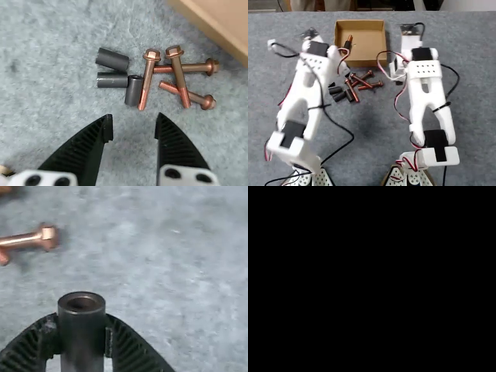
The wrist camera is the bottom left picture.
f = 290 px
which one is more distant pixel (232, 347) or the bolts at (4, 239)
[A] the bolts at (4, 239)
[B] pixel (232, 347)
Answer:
B
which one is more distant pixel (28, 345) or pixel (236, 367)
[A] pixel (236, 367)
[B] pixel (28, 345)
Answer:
A
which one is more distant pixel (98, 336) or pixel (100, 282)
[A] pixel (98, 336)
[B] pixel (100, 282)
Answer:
B
